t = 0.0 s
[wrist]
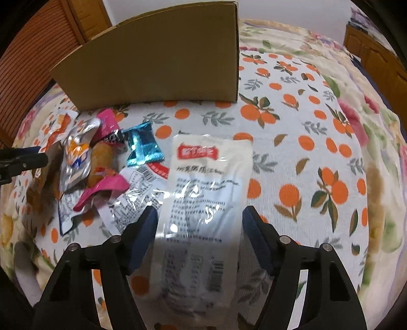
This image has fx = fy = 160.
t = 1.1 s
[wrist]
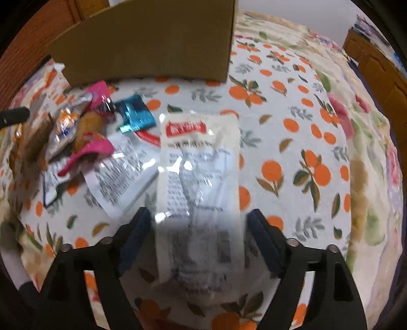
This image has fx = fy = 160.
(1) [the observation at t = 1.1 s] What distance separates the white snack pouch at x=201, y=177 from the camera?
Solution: 12.6 cm.
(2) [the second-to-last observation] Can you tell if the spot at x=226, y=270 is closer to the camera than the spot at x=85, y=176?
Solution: Yes.
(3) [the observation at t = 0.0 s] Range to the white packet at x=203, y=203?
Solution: 11.7 cm.
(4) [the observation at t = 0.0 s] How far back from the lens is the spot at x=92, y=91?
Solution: 18.5 cm.
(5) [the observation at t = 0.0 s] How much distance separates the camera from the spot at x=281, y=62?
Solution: 23.2 cm.
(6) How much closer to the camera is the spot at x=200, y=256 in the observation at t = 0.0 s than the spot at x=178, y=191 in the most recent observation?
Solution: 2.1 cm.
